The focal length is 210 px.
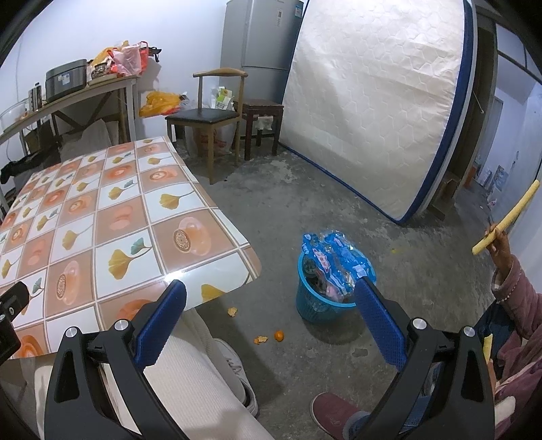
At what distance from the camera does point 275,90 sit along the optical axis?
176.5 centimetres

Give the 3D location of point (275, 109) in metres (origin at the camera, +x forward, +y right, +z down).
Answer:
(1.403, 0.059, -0.864)

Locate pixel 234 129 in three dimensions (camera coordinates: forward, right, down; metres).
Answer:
(1.521, -0.265, -0.745)

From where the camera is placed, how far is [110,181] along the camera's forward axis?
0.356 metres

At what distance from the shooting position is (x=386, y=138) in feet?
3.464

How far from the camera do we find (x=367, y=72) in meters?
0.990

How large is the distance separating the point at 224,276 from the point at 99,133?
1.613 metres

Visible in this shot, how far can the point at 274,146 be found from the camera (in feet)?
5.417

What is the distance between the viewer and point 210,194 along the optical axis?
1.173 metres

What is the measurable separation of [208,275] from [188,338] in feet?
0.346

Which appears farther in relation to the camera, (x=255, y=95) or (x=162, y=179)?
(x=255, y=95)

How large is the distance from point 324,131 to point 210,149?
86.9cm

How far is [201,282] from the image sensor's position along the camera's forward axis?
223mm

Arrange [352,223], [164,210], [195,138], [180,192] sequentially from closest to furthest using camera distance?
[164,210] < [180,192] < [352,223] < [195,138]

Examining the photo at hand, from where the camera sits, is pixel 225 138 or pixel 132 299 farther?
pixel 225 138

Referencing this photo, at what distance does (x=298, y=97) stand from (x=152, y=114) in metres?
1.356

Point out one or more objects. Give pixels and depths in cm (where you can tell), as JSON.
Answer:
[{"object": "chair", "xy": [207, 119], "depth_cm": 104.3}, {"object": "mattress", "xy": [373, 101], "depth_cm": 104.3}, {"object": "blue mesh trash bin", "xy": [316, 298]}, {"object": "seated person", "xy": [507, 304]}, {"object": "blue plastic wrapper", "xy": [336, 259], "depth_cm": 58.2}]

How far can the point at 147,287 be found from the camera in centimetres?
20.0
